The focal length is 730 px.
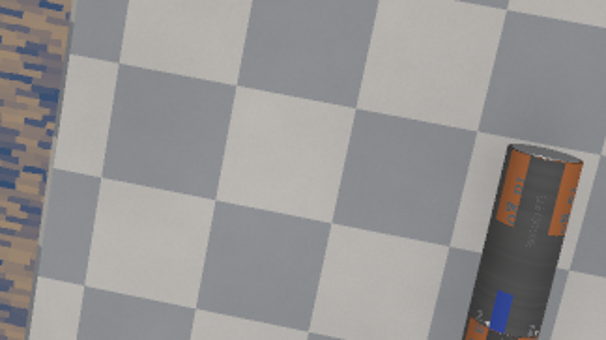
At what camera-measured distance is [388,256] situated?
0.209 m

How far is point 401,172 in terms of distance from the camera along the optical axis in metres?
0.203

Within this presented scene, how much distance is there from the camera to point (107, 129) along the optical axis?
0.653 ft

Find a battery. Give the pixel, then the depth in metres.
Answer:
[517,271], 0.191 metres

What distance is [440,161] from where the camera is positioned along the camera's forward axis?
20.2cm

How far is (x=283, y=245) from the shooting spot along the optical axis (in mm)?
207

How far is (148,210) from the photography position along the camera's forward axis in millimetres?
205

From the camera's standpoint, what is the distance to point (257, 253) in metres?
0.208
